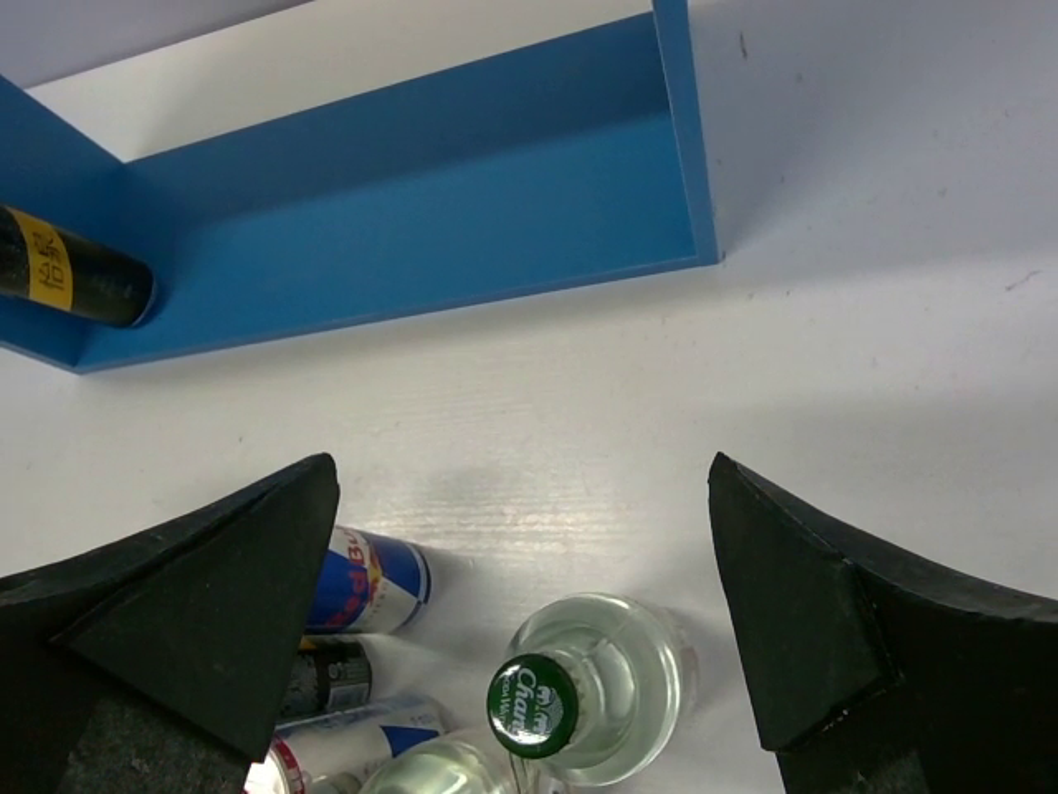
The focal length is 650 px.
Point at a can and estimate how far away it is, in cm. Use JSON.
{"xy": [376, 579], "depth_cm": 32.0}
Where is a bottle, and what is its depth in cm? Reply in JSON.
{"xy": [592, 687], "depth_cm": 18.8}
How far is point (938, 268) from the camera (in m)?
0.345
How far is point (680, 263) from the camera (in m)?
0.386
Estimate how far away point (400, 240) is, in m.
0.453
